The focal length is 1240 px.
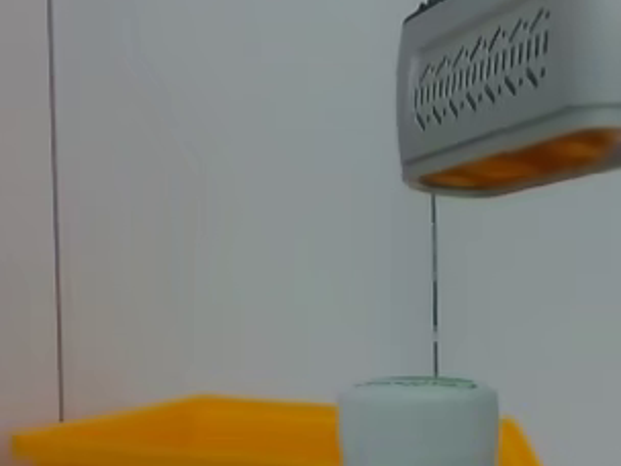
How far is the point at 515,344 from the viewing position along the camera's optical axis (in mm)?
921

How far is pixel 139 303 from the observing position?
67.5cm

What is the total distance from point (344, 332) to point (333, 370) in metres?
0.03

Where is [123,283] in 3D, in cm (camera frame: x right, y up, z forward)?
(-10.0, -2.7, 66.4)

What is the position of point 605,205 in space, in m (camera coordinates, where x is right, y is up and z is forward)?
(0.204, 0.019, 0.885)

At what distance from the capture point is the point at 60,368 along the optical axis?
0.62 m

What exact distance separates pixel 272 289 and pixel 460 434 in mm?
550

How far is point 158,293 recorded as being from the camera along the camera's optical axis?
0.69 metres

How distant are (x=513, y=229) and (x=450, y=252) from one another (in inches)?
2.09

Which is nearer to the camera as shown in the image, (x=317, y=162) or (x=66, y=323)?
(x=66, y=323)

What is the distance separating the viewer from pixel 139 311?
0.67m

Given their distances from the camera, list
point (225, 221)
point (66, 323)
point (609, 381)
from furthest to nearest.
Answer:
1. point (609, 381)
2. point (225, 221)
3. point (66, 323)

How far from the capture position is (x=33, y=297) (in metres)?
0.60

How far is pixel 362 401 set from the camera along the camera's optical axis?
24.1cm

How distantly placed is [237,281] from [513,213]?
25.8 centimetres

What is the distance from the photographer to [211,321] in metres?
0.73

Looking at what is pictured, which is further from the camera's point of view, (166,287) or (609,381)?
(609,381)

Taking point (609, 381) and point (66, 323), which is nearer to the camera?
point (66, 323)

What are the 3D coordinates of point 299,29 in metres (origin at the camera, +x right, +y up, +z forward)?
(-0.008, 0.133, 0.819)

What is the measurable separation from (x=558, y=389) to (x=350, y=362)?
0.512ft

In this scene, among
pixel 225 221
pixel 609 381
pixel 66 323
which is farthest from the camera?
pixel 609 381

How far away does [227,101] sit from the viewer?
75.0 centimetres

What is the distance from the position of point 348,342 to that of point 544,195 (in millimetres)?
180
